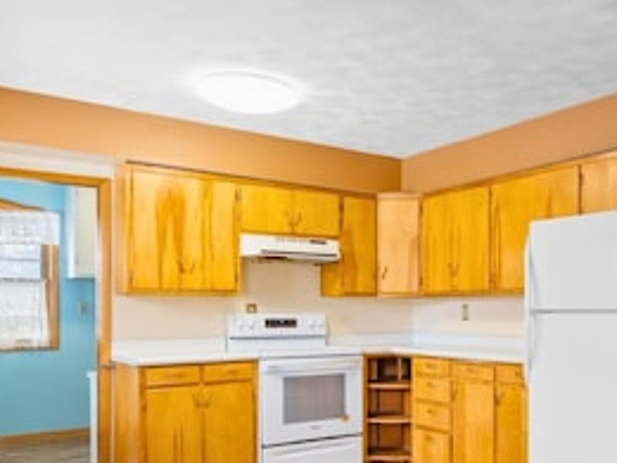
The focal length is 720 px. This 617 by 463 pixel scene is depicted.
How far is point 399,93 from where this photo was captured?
4.17 metres

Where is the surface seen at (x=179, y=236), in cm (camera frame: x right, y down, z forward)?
(-78, 5, 496)

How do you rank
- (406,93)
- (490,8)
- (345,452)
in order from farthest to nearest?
1. (345,452)
2. (406,93)
3. (490,8)

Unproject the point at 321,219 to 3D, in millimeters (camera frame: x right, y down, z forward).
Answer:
(127, -75, 5425)

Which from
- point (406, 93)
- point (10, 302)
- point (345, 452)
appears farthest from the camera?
point (10, 302)

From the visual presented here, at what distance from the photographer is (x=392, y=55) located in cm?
358

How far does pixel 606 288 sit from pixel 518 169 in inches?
60.7

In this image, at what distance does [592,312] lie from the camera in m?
3.36

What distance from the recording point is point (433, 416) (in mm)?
4832

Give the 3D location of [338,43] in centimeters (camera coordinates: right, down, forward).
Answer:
(16, -85, 348)

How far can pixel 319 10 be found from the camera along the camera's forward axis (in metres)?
3.14

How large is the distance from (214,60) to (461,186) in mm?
2000

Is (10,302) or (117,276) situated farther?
(10,302)

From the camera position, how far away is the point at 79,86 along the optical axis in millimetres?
4468

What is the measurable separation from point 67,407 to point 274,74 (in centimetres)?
437

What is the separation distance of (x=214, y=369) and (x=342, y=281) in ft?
4.18

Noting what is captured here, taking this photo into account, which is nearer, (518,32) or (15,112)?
(518,32)

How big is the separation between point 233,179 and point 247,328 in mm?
1035

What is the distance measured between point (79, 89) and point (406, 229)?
2304mm

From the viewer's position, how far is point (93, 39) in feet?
12.1

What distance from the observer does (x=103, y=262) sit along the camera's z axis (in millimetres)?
5139

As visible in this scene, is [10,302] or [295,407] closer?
[295,407]

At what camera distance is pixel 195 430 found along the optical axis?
4.59 meters
